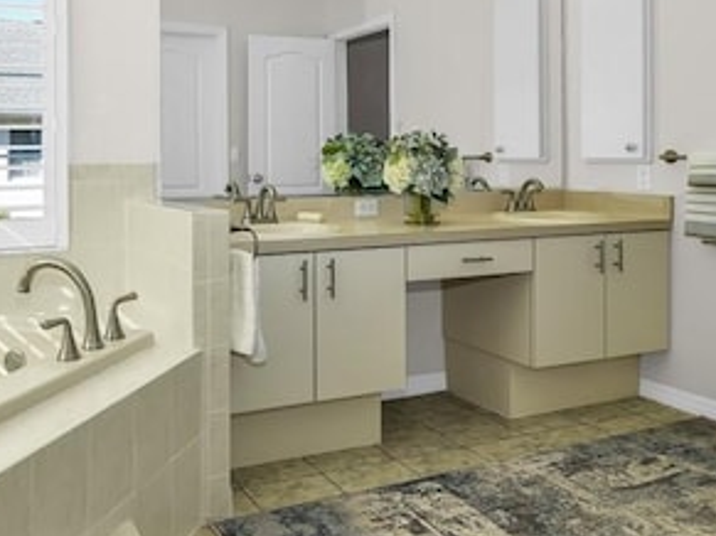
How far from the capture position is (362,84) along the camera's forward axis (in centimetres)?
332

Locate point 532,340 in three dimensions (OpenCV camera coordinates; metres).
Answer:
(0.67, 0.28, 3.34)

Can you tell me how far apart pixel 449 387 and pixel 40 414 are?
96.2 inches

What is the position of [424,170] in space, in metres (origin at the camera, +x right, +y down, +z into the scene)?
(0.25, -0.40, 3.20)

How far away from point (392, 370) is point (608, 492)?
2.53ft

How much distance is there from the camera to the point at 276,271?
105 inches

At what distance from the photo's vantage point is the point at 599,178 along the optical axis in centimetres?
386

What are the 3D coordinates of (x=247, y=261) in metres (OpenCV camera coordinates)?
(-0.36, -0.02, 2.42)

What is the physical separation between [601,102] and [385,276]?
1520 mm

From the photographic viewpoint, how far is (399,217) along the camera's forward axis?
11.4 feet

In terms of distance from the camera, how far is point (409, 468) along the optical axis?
2.89m

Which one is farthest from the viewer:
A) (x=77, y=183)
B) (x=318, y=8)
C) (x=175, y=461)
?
(x=318, y=8)

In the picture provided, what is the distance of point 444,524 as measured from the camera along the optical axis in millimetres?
2470

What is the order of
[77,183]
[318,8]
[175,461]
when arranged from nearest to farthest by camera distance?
[175,461] < [77,183] < [318,8]

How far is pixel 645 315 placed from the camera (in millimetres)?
3630

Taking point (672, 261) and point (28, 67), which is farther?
point (672, 261)

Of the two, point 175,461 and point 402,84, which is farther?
point 402,84

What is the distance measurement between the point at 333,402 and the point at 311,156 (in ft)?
3.32

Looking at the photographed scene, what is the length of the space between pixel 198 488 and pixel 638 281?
7.05ft

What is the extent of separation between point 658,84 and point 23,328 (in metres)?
2.82

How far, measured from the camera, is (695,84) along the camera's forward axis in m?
3.43

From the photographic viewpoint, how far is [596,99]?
375cm

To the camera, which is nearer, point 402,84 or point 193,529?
point 193,529
